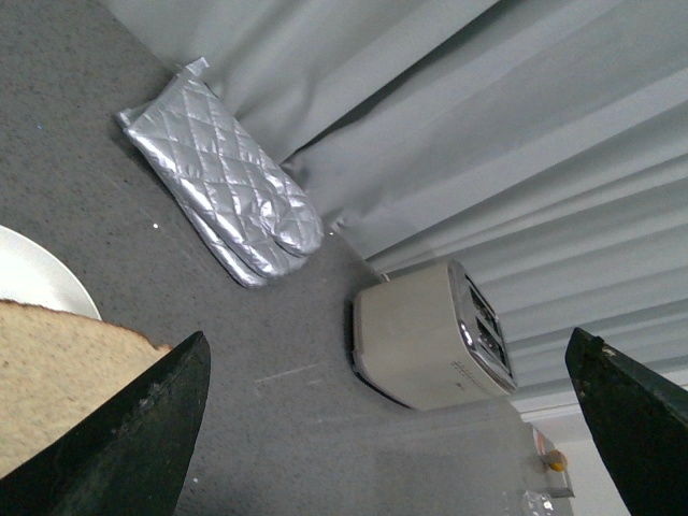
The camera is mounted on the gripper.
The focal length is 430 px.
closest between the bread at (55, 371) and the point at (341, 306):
The bread at (55, 371)
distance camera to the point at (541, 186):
25 inches
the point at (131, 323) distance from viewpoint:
14 inches
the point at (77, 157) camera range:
14 inches
